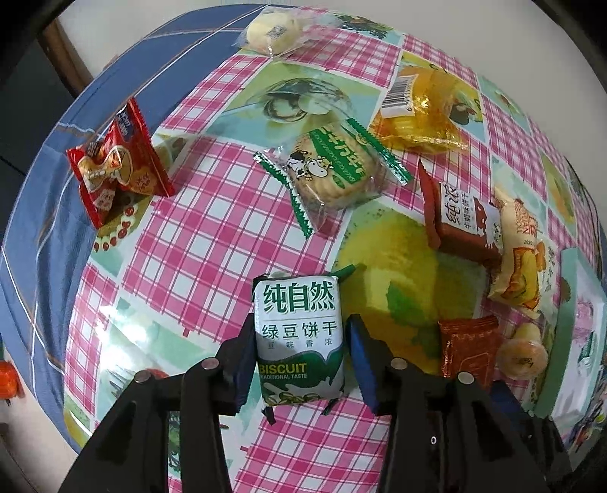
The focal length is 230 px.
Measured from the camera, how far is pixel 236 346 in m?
0.089

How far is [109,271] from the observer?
12.3 cm

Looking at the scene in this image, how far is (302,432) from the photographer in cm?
11.2

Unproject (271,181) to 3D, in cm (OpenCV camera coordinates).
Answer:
(-2.0, -5.0, 14.0)

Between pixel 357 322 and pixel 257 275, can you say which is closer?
pixel 357 322

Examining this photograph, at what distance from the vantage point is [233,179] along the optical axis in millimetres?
140

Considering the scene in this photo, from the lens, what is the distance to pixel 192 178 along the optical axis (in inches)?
5.47

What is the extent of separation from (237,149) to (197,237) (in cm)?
6.7

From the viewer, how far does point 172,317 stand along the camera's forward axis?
0.398ft

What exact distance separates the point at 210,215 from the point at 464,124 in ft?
0.822

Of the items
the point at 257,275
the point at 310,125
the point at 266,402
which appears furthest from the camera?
the point at 310,125

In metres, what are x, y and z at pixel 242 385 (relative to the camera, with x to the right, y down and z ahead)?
(-0.022, 0.047, 0.077)

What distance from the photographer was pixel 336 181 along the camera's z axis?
0.119 m

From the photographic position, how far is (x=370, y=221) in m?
0.139

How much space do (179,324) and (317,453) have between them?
117 mm

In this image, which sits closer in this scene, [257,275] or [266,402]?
[266,402]

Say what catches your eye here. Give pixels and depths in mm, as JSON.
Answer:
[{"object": "green mung-bean biscuit pack", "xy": [299, 341], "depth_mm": 99}]

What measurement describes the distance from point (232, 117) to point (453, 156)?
7.34 inches
